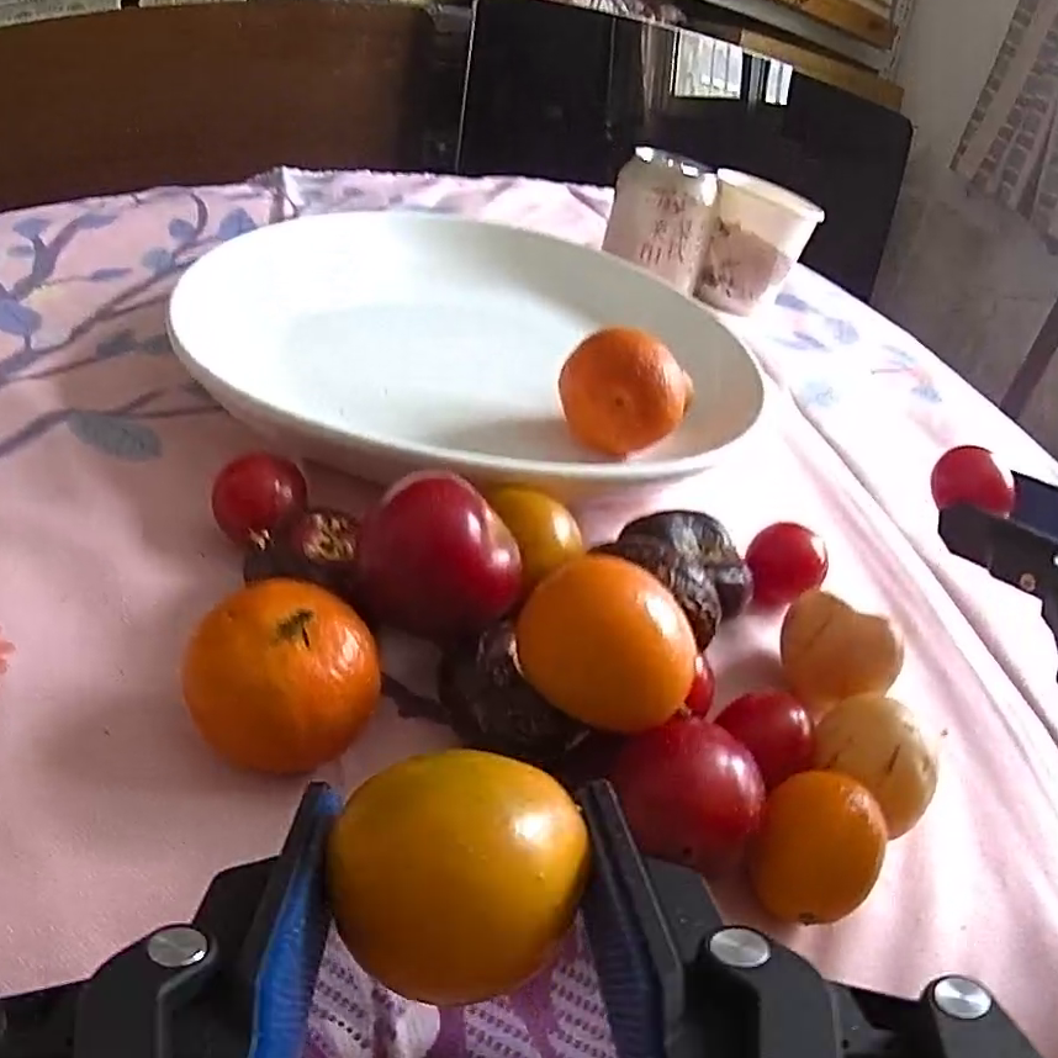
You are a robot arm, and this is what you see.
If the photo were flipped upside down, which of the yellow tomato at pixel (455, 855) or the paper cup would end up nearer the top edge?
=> The yellow tomato
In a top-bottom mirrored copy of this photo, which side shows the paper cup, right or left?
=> Right
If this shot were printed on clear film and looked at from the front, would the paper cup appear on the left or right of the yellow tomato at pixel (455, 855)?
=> Right
